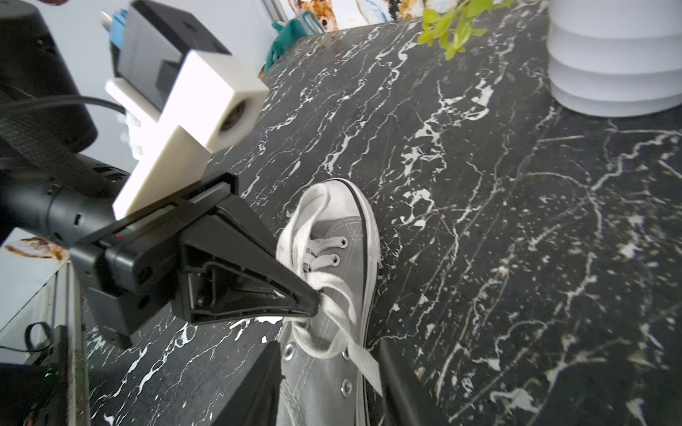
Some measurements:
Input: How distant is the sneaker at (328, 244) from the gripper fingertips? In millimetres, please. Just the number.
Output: 102
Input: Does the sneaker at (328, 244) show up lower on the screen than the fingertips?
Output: no
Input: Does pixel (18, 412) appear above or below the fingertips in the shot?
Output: below
